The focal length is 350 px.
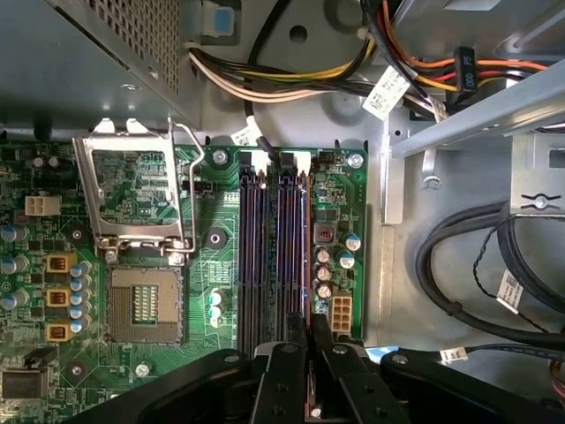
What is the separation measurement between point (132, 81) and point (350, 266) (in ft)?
0.421

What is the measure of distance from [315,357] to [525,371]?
0.159 metres

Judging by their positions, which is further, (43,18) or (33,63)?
(33,63)

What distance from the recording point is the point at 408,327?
20.6 cm

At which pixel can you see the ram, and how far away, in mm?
(308, 256), 177 mm

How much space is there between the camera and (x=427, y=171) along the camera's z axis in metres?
0.181

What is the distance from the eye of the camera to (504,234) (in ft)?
0.577

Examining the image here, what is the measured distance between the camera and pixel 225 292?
190 millimetres

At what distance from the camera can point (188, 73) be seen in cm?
17.0

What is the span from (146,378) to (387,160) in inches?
7.04

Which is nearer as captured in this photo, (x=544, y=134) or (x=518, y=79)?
(x=544, y=134)

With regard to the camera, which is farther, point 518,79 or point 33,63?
point 518,79

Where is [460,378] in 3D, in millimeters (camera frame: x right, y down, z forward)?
(47, 44, 93)

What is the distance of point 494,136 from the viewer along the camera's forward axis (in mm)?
147

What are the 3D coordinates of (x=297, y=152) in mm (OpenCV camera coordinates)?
(7, -34, 184)

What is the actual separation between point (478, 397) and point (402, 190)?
125 millimetres

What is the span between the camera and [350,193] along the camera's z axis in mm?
188

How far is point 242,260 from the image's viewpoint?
18.3 cm

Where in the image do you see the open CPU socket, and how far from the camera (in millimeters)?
(145, 305), 189 millimeters
